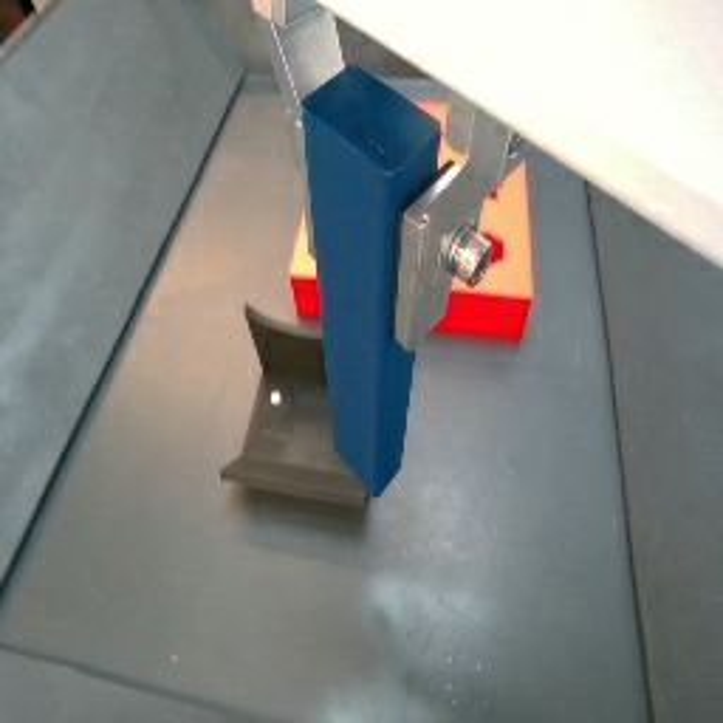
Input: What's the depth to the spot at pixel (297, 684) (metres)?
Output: 0.32 m
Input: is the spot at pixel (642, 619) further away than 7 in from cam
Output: Yep
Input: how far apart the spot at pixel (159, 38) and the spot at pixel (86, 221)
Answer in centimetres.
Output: 26 cm
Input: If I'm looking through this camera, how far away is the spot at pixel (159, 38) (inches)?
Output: 24 in
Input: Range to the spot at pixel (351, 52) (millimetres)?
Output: 658 mm
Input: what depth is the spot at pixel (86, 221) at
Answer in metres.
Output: 0.48 m
